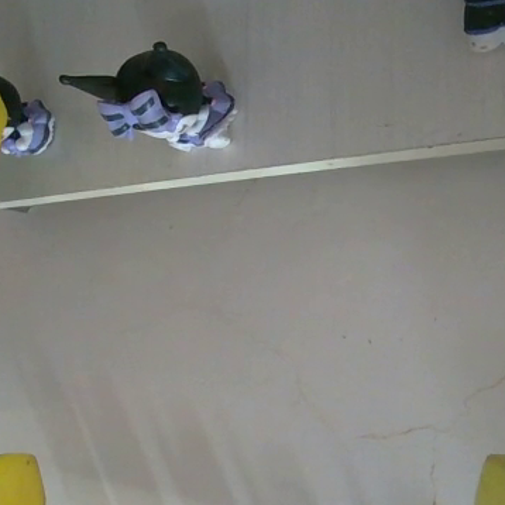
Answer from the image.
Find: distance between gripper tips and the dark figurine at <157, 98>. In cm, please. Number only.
15.1
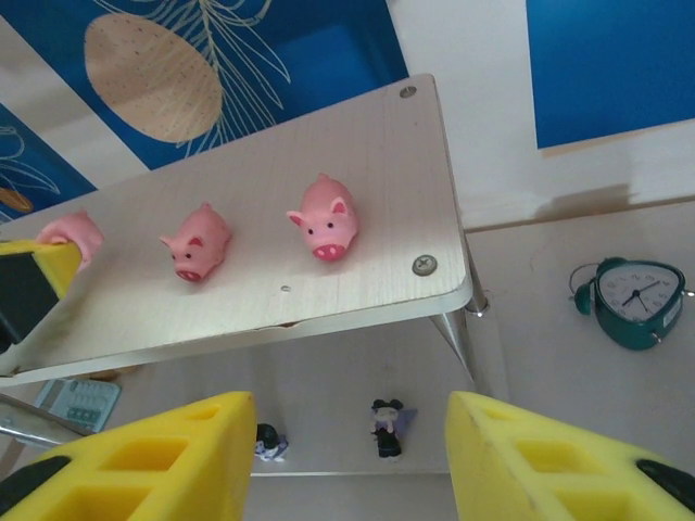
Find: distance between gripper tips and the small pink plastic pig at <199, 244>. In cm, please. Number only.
19.0
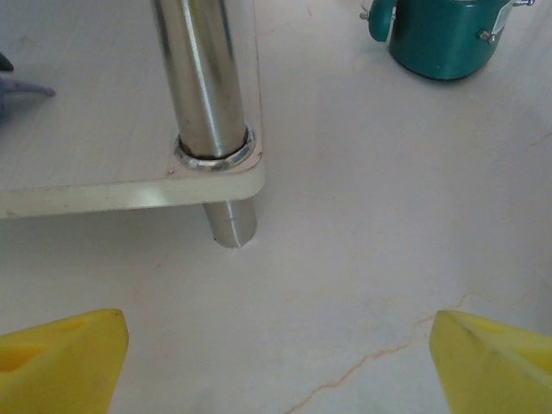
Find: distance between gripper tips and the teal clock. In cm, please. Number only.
23.0
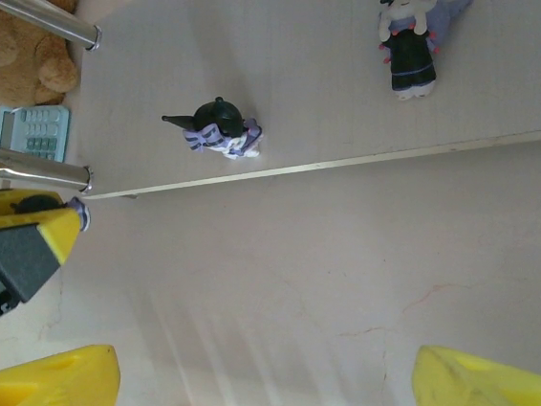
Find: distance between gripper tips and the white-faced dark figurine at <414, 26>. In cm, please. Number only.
18.5
